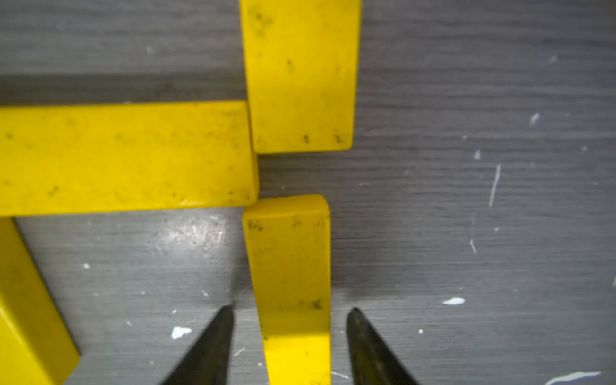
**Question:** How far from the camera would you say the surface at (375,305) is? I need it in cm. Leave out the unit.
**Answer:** 10.2

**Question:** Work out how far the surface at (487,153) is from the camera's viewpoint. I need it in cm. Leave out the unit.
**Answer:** 7.9

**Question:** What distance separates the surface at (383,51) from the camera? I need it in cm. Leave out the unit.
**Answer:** 6.6

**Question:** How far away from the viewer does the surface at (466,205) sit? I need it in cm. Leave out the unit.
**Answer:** 8.6

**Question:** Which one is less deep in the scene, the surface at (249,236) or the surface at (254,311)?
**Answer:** surface at (249,236)

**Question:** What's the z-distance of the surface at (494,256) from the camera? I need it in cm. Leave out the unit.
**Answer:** 9.6

